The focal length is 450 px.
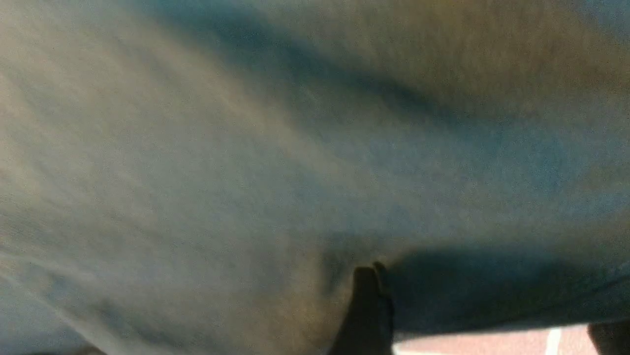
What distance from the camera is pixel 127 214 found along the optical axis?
0.14m

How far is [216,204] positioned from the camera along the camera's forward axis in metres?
0.14

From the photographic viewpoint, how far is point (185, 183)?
13.4 cm
